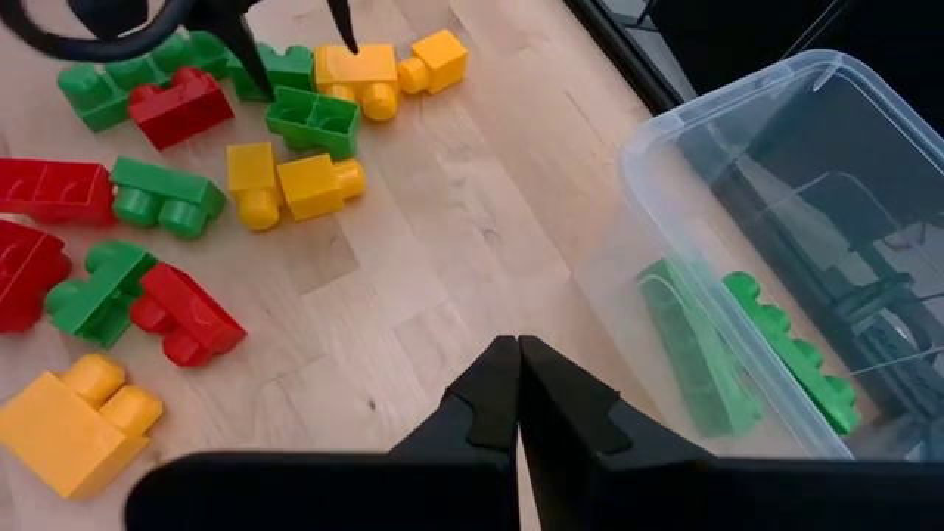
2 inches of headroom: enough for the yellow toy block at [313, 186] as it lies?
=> yes
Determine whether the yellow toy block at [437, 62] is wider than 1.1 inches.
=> yes
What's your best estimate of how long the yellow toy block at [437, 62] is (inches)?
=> 2.4 inches
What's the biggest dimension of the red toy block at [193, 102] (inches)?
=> 2.4 inches
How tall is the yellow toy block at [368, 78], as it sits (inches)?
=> 1.3 inches
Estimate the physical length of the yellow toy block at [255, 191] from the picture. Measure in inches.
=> 2.4 inches
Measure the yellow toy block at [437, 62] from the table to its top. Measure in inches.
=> 1.3 inches
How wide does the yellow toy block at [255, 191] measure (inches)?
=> 1.2 inches
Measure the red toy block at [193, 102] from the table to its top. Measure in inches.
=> 1.2 inches
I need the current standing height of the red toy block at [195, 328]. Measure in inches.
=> 1.3 inches
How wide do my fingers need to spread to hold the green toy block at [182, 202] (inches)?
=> 1.5 inches
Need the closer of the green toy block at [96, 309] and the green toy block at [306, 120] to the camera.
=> the green toy block at [96, 309]
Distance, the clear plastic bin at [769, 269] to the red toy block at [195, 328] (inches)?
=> 16.6 inches
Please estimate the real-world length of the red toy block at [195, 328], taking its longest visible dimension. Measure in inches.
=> 2.6 inches
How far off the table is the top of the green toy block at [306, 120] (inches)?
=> 1.5 inches
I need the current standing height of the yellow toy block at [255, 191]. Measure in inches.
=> 1.2 inches
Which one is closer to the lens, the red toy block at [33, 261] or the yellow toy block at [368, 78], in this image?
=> the red toy block
